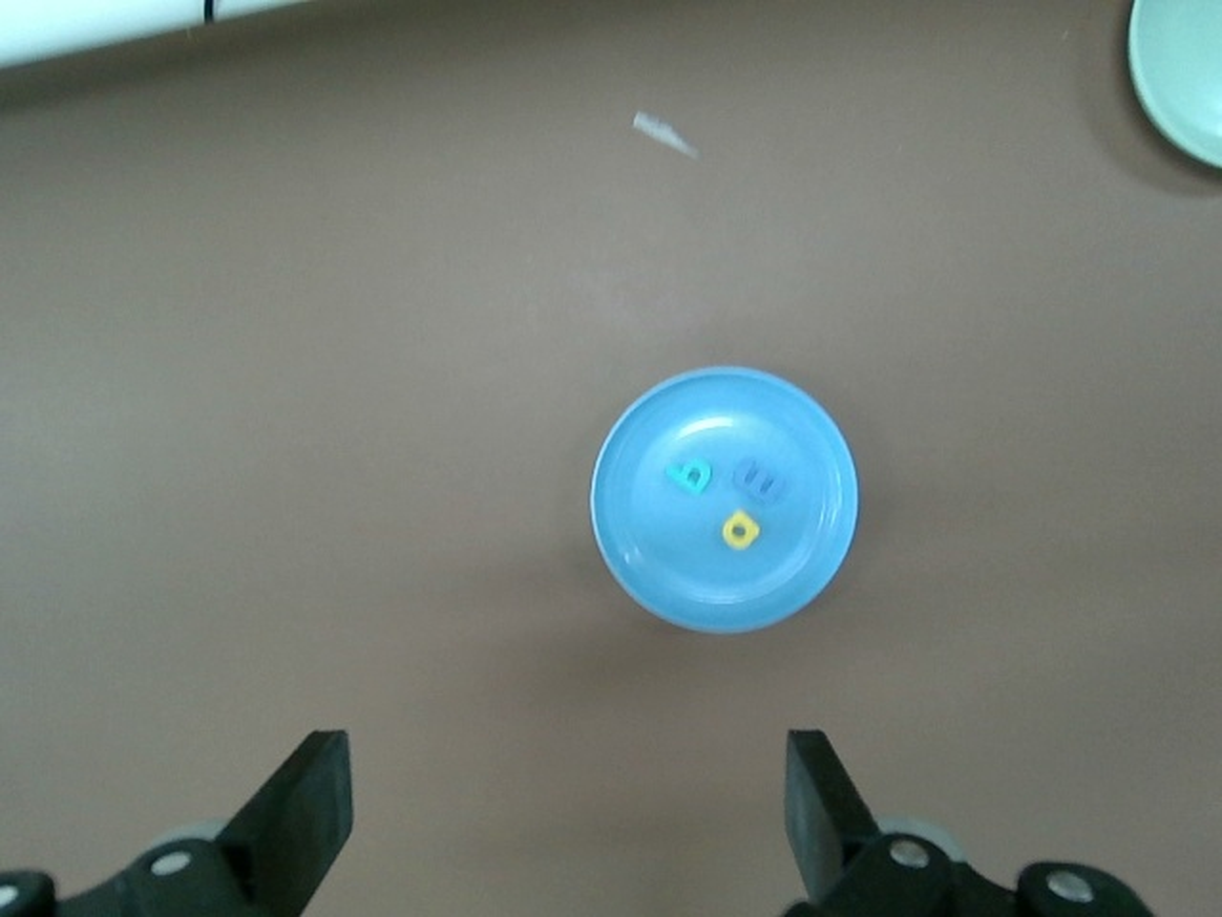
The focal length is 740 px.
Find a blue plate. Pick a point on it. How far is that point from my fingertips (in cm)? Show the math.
Where the fingertips would meet: pixel (570, 746), depth ~ 16.4 cm
Blue plate: pixel (722, 491), depth ~ 56.7 cm
Forward = object depth - fingertip depth = 56.7 - 16.4 = 40.3 cm
Right of the fingertips ~ 9.1 cm
Down from the fingertips ~ -4.3 cm
Total distance = sqrt(forward**2 + right**2 + down**2) = sqrt(40.3**2 + 9.1**2 + (-4.3)**2) = 41.5 cm
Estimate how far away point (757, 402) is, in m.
0.554
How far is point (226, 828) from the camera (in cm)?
11.4
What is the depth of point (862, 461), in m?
0.564
